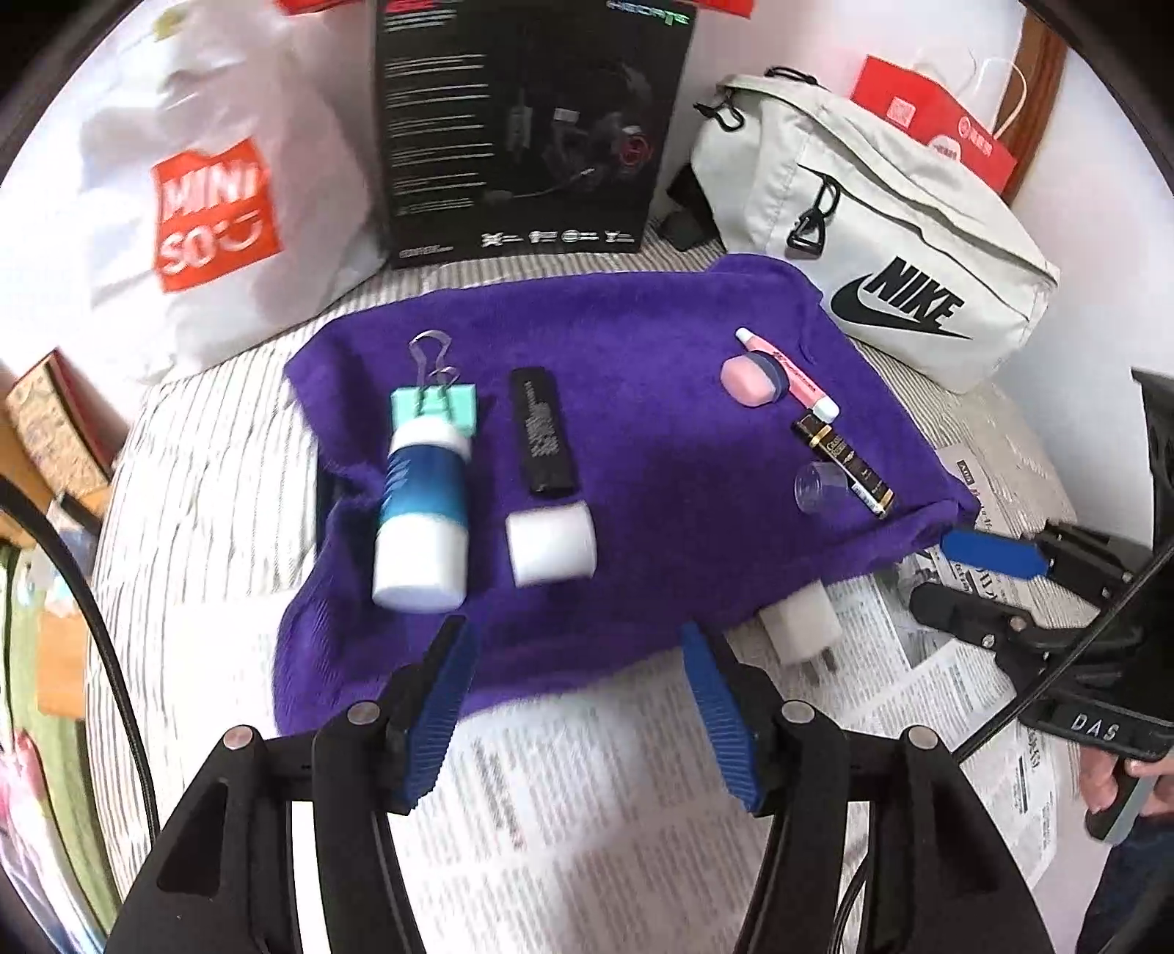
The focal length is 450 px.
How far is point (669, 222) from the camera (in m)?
0.354
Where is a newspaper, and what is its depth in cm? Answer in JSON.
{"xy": [580, 793], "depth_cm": 15.1}
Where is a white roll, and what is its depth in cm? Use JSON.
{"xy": [551, 547], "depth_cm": 16.8}
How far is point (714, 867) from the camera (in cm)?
13.4
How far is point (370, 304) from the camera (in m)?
0.276
